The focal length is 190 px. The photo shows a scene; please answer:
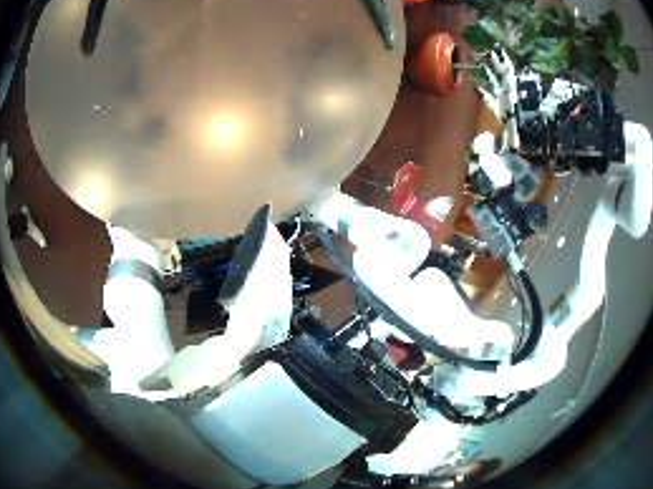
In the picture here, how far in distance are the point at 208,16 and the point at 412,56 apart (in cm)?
190.1

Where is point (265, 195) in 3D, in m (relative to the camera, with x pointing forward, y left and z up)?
(0.346, 0.115, 0.087)

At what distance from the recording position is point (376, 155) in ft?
5.345

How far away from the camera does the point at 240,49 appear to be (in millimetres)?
163

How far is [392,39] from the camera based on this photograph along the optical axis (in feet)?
0.877

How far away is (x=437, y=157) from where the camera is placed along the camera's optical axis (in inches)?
104.28

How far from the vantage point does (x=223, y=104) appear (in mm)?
207

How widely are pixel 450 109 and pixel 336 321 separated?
3.954 metres

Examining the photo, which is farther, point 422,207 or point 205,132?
point 422,207

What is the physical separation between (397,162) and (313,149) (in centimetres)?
190.8

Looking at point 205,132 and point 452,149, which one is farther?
point 452,149

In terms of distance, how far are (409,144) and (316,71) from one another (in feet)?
6.938

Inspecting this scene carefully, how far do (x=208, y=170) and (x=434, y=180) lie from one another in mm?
3584

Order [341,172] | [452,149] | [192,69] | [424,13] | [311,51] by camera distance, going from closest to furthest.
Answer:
[192,69], [311,51], [341,172], [424,13], [452,149]

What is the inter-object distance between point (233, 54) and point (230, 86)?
0.170ft

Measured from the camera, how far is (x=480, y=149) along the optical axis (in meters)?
0.137

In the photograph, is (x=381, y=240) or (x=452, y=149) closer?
(x=381, y=240)

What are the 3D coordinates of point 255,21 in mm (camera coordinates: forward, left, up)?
(140, 120, 313)

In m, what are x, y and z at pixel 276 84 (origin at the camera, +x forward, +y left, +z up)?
(0.229, 0.090, 0.249)

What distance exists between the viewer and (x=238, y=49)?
161 mm

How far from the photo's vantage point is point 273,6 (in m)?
0.131

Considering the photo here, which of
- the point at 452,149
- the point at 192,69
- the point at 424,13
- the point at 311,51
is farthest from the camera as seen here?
the point at 452,149

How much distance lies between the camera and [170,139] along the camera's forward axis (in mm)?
194
